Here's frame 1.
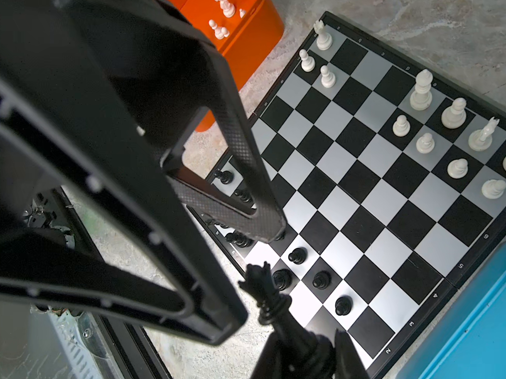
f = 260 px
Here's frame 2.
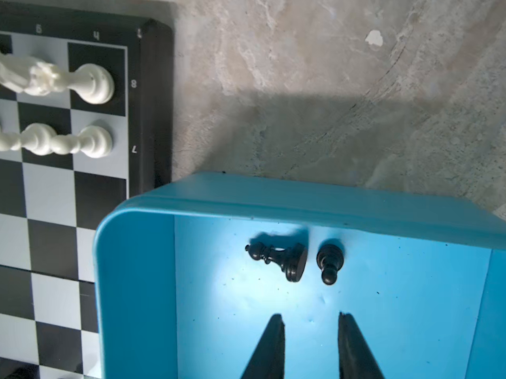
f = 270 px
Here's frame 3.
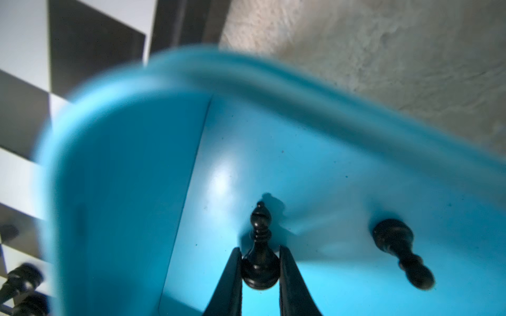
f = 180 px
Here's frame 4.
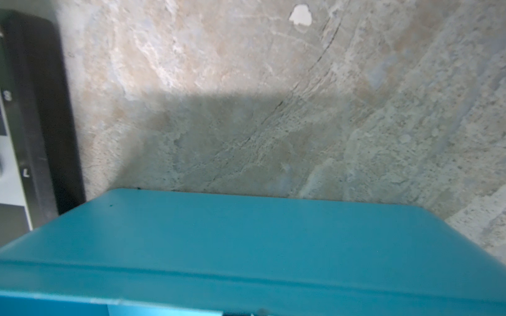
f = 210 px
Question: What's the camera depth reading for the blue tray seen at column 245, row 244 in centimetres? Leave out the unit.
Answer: 6.7

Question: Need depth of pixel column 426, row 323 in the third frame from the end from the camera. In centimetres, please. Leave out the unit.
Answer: 14.2

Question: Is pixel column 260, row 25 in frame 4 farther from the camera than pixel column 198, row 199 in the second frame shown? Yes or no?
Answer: no

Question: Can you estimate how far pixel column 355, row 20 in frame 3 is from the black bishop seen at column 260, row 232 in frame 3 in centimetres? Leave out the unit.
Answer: 8.7

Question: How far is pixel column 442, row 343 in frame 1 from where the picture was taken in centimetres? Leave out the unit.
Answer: 16.8

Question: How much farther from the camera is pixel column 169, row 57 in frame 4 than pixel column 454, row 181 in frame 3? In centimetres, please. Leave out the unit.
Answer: 2.3

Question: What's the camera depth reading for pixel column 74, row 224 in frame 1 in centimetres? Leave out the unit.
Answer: 47.7

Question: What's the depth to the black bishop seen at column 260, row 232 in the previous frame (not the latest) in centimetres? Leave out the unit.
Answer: 8.4

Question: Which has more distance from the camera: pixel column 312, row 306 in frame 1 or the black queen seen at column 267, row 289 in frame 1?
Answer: pixel column 312, row 306 in frame 1

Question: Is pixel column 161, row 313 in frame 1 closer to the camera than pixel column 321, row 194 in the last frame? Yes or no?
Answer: yes

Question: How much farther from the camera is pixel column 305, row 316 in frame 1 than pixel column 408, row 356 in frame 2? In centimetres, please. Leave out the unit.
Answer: 10.4

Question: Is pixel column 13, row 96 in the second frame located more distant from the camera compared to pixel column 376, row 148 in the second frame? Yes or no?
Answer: yes

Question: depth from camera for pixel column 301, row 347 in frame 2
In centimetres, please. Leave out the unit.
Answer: 16.8

